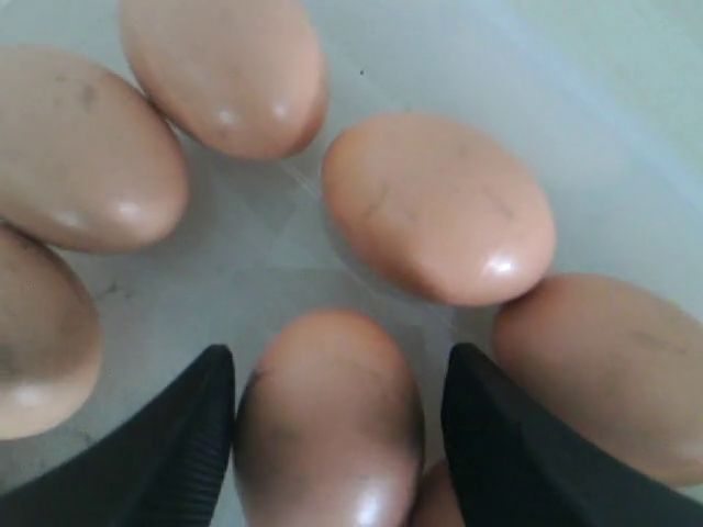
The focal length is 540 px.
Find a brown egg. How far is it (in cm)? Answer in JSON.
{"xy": [331, 436], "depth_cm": 10.0}
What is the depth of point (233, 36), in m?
0.121
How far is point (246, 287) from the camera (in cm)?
15.3
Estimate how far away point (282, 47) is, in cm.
12.4
